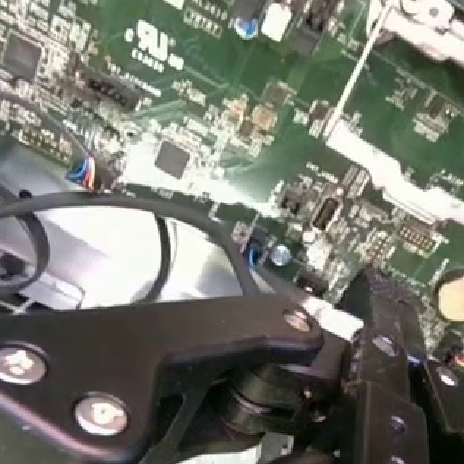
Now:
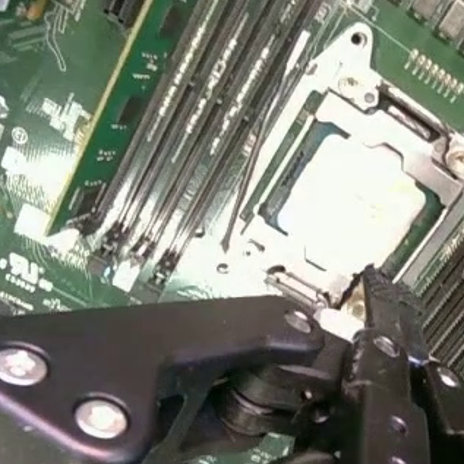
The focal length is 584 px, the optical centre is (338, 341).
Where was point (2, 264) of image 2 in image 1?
[128, 36]
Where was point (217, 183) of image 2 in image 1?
out of view
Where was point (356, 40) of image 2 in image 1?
out of view
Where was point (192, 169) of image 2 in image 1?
out of view
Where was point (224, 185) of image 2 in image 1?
out of view
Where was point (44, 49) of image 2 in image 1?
out of view
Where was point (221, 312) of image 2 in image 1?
on the gripper
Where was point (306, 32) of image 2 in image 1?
out of view
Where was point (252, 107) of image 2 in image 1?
out of view
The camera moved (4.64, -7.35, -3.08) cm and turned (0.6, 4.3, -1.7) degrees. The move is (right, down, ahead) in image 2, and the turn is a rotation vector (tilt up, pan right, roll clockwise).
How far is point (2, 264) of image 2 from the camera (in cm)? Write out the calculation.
Match in image 1: (128, 36)
Lens distortion: small
Corrected for the turn = (128, 36) rotated by (-0.6, -4.3, 1.7) degrees = (88, 28)
Shift in y = 28 - 264 = -236 px
Pixels from centre = 28 - 341 = -313 px
Depth = (focal length · move down - pixels from centre · move ahead) / shift = (584 · (-7.35) - (-313) · (-3.08)) / (-236) = (-4292.4 - 964.04) / (-236) = -5256.44 / (-236) = 22.3 cm
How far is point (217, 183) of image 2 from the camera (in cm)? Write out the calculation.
Match in image 1: out of view, so can't triangulate
Depth ≈ 20.7 cm
